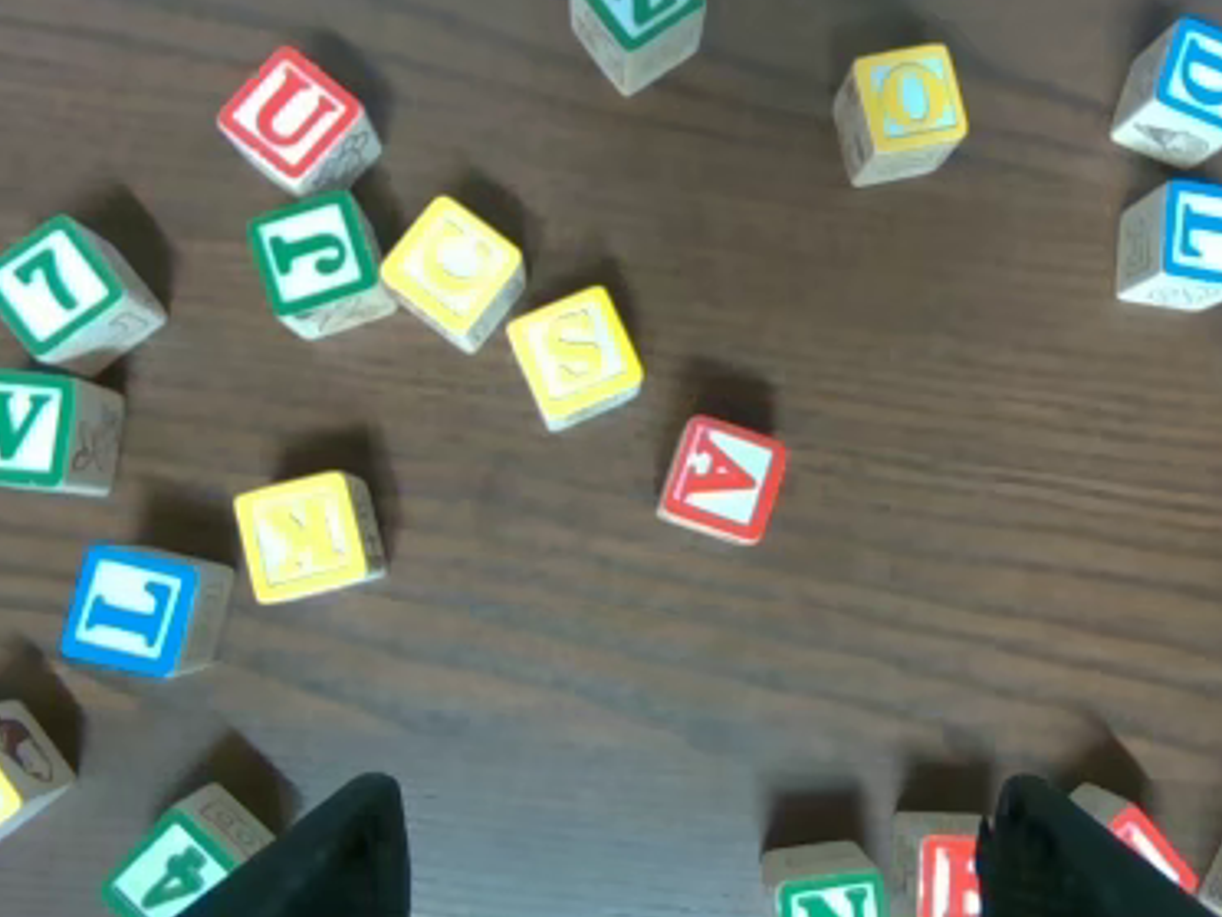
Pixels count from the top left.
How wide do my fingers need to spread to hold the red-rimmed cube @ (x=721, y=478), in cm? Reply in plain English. About 3.1 centimeters across.
